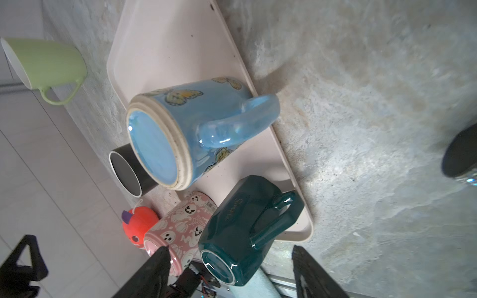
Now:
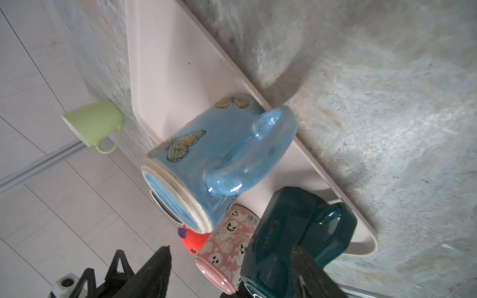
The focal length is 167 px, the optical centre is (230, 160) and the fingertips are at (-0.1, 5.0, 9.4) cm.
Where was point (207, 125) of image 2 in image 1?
[203, 90]
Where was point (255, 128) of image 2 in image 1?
[243, 107]
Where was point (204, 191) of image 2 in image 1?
[195, 140]
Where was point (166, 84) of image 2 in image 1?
[159, 48]
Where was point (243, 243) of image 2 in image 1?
[198, 227]
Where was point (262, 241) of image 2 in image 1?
[225, 214]
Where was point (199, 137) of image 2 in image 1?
[196, 95]
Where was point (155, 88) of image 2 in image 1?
[143, 49]
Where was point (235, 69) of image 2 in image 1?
[236, 53]
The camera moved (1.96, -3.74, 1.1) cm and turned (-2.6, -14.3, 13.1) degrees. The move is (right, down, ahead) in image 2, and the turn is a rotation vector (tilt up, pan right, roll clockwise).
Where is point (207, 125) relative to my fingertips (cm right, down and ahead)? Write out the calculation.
Match in image 1: (203, 90)
Lens distortion: small
Without the rotation = (203, 90) rotated by (2.6, 14.3, -13.1) degrees = (228, 86)
Parallax in y = 86 - 125 = -39 px
Pixels from centre = 86 - 160 = -74 px
Depth = (focal length * move down - pixels from centre * move ahead) / parallax = (167 * (-3.74) - (-74) * 1.1) / (-39) = (-624.58 - (-81.4)) / (-39) = -543.18 / (-39) = 13.9 cm
Right of the camera ≈ -1.9 cm
Down from the camera ≈ -2.7 cm
Offset = (right, down, depth) - fingertips = (-1.9, -2.7, 13.9) - (-0.1, 5.0, 9.4) = (-1.8, -7.7, 4.5) cm
Would closing now pinch that exact spot? no
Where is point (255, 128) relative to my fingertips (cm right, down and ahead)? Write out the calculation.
Match in image 1: (243, 107)
Lens distortion: small
Without the rotation = (243, 107) rotated by (2.6, 14.3, -13.1) degrees = (272, 89)
Parallax in y = 89 - 128 = -39 px
Pixels from centre = 89 - 160 = -71 px
Depth = (focal length * move down - pixels from centre * move ahead) / parallax = (167 * (-3.74) - (-71) * 1.1) / (-39) = (-624.58 - (-78.1)) / (-39) = -546.48 / (-39) = 14.0 cm
Right of the camera ≈ 2.1 cm
Down from the camera ≈ -2.5 cm
Offset = (right, down, depth) - fingertips = (2.1, -2.5, 14.0) - (-0.1, 5.0, 9.4) = (2.2, -7.5, 4.6) cm
Would closing now pinch that exact spot? no
